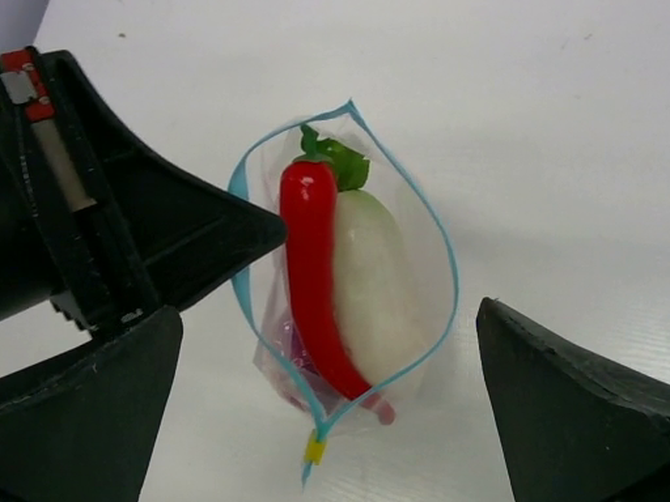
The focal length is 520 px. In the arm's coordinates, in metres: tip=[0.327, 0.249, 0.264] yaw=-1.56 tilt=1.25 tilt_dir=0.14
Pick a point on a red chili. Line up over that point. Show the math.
Red chili: at (309, 186)
Where the gripper would land: (467, 385)
Error right in the picture ≈ -0.045 m
Error up in the picture ≈ 0.086 m
Picture right, in the arm's axes = (cos(yaw), sin(yaw)) = (cos(-1.56), sin(-1.56)) = (0.011, -1.000)
Picture up, in the arm's axes = (-sin(yaw), cos(yaw)) = (1.000, 0.011)
Move = error right × picture right + error up × picture up = -0.045 × (0.011, -1.000) + 0.086 × (1.000, 0.011) = (0.086, 0.046) m
Target = tip + move = (0.327, 0.249) + (0.086, 0.046) = (0.413, 0.295) m
Distance to move = √(0.086² + 0.046²) = 0.098 m
Already lined up (within 0.02 m)? 0.098 ≥ 0.02, so no
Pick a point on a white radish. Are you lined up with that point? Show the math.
White radish: at (376, 294)
Where the gripper would land: (467, 385)
Error right in the picture ≈ -0.029 m
Error up in the picture ≈ 0.041 m
Picture right, in the arm's axes = (cos(yaw), sin(yaw)) = (cos(-1.56), sin(-1.56)) = (0.011, -1.000)
Picture up, in the arm's axes = (-sin(yaw), cos(yaw)) = (1.000, 0.011)
Move = error right × picture right + error up × picture up = -0.029 × (0.011, -1.000) + 0.041 × (1.000, 0.011) = (0.041, 0.029) m
Target = tip + move = (0.327, 0.249) + (0.041, 0.029) = (0.368, 0.278) m
Distance to move = √(0.041² + 0.029²) = 0.050 m
Lined up (within 0.02 m)? 0.050 ≥ 0.02, so no
